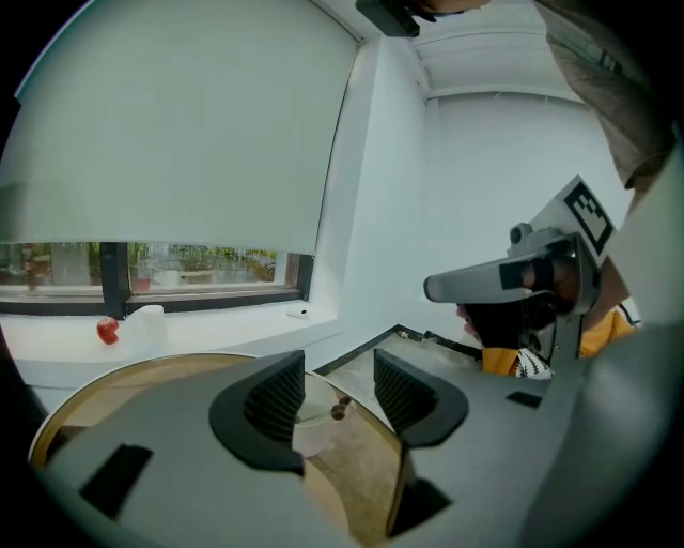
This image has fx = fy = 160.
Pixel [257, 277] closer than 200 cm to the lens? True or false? true
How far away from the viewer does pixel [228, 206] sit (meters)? 0.493 m
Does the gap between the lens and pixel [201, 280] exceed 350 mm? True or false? true
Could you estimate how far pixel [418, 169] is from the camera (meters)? 1.197 m
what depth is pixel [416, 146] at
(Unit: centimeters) 109.9 cm
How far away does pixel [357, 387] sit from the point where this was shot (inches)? 31.6 in
